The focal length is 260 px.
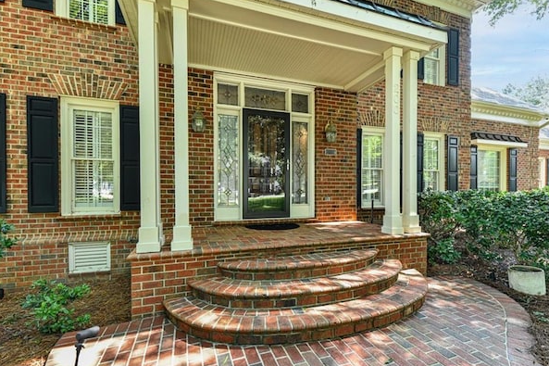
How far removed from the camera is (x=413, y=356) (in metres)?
2.05

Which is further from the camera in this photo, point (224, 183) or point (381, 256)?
point (224, 183)

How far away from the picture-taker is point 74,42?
13.2ft

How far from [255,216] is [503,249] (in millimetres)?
4719

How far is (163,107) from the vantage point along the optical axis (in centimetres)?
431

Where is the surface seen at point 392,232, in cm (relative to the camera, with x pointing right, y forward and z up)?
(175, 393, -73)

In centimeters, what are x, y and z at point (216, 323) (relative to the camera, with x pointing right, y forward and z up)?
(-50, 220, -120)

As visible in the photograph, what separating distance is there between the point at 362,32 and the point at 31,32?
4.80 m

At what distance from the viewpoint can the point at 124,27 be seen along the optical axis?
4262mm

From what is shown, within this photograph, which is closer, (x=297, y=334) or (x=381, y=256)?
(x=297, y=334)

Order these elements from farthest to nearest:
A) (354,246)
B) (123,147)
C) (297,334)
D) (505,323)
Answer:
(123,147)
(354,246)
(505,323)
(297,334)

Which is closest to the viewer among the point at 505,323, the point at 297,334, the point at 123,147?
the point at 297,334

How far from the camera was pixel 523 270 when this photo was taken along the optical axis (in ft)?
12.1

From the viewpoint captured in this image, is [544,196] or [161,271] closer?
[161,271]

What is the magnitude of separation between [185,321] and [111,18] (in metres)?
4.70

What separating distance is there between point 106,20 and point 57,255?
12.4 ft

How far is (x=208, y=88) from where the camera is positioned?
4.58 m

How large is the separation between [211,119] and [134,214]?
2038 millimetres

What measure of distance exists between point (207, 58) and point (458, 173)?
6.57 meters

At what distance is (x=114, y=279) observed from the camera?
13.6 feet

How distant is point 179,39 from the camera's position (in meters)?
2.85

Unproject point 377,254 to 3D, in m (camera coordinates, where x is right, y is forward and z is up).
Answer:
(1.40, 3.58, -0.97)

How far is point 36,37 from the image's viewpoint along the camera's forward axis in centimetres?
388
